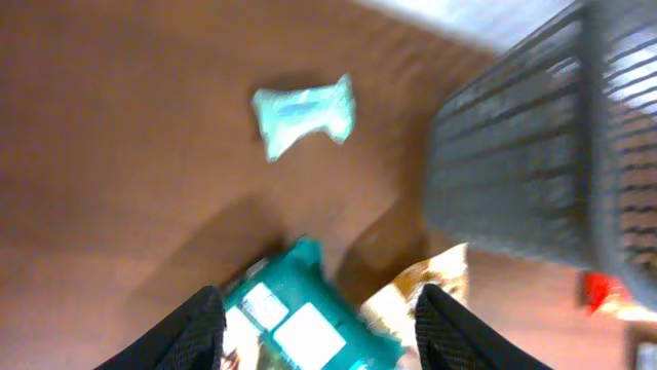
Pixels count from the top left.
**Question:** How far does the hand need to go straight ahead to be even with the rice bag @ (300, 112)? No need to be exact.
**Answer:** About 35 cm.

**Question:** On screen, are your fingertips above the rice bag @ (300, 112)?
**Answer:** No.

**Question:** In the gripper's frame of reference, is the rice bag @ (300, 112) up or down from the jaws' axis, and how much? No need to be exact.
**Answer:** 3 cm down.

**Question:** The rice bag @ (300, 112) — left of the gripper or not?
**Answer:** Yes

